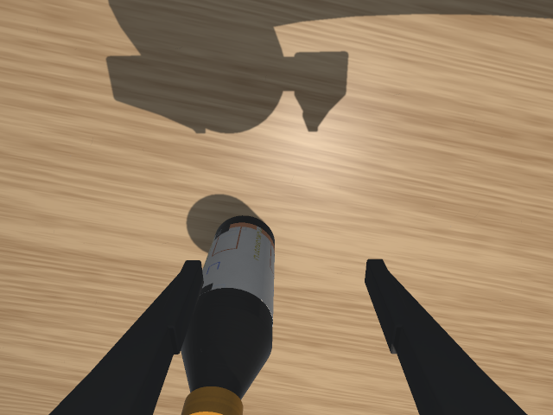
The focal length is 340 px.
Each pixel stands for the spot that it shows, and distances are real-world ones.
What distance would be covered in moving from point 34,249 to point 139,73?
20.5 cm

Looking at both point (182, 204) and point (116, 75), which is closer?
point (116, 75)

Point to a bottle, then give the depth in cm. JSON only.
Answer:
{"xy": [231, 318], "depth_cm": 19.5}

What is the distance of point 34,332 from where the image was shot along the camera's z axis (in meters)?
0.37

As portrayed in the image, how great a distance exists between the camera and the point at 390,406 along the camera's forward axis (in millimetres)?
418

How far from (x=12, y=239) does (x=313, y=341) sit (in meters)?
0.32

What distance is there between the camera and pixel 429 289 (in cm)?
34.5

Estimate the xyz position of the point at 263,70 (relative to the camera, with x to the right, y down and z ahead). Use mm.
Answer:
(-10, -106, 262)

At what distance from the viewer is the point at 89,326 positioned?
0.37m

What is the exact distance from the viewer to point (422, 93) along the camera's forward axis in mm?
268

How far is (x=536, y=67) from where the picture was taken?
0.26 metres

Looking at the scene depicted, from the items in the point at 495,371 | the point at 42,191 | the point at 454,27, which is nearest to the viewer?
the point at 454,27

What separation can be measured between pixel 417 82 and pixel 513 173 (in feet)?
0.40

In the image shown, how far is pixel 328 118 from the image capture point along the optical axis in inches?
10.90

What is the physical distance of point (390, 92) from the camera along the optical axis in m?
0.27

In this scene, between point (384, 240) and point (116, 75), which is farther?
point (384, 240)

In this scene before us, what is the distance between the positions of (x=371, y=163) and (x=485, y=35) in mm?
123

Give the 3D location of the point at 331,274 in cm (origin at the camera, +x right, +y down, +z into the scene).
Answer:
(5.5, 6.7, 33.9)
